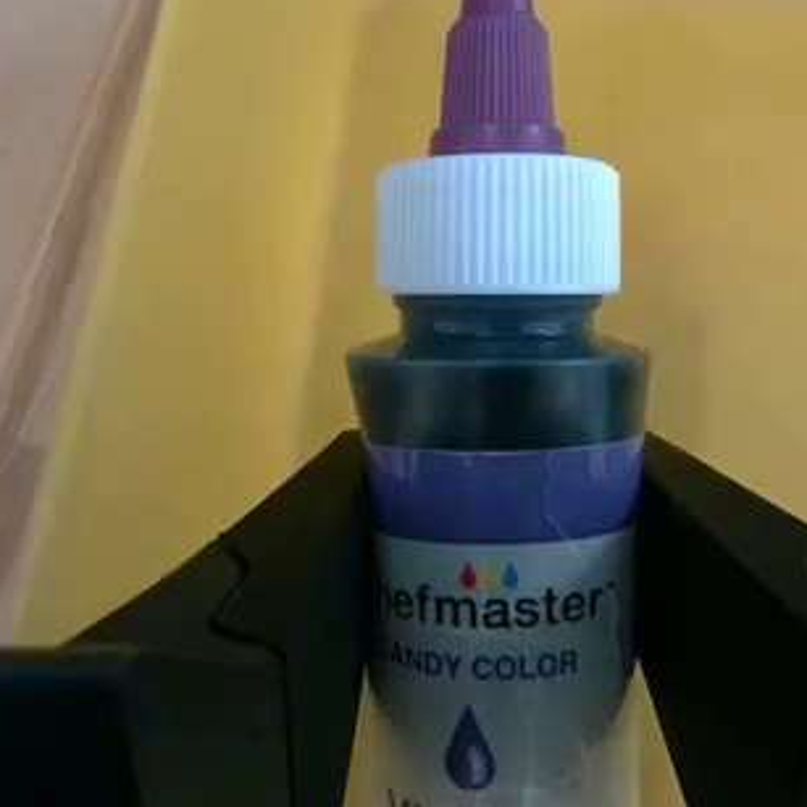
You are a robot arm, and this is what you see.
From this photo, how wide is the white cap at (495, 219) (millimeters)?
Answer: 14 millimeters
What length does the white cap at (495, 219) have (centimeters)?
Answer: 2.5 centimeters
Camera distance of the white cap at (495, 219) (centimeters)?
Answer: 8.4 centimeters
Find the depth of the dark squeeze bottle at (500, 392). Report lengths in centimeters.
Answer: 8.1 centimeters
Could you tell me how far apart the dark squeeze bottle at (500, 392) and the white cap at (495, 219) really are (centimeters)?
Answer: 1.7 centimeters
